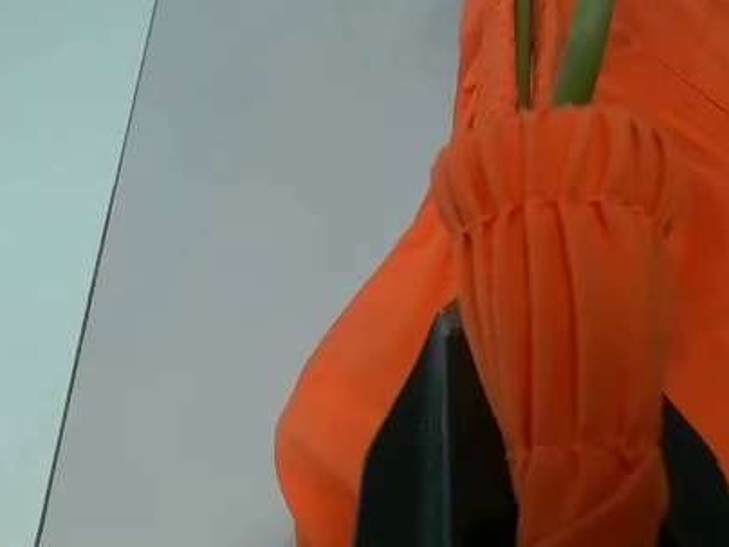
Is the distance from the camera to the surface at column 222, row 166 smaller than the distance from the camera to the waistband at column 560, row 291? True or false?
false
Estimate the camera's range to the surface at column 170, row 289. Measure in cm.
34.2 centimetres
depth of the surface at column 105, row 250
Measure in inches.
14.6 inches
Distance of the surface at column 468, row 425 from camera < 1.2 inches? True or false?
false
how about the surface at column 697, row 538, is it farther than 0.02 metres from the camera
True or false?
true
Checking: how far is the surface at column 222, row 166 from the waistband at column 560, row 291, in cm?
33.5 centimetres
